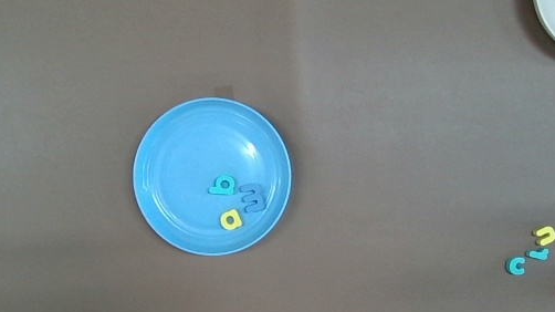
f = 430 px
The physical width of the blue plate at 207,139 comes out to 198mm.
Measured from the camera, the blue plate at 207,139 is 553mm away.
